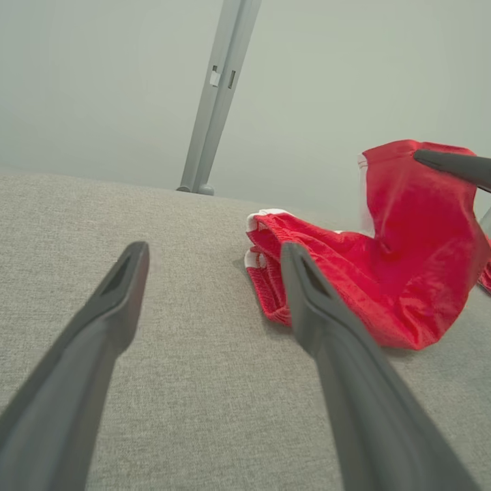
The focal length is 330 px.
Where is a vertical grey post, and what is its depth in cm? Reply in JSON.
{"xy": [212, 104], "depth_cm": 70.5}
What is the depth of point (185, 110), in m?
0.694
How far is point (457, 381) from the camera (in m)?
0.274
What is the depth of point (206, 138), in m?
0.745
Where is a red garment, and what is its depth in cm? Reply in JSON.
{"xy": [403, 275], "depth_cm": 31.2}
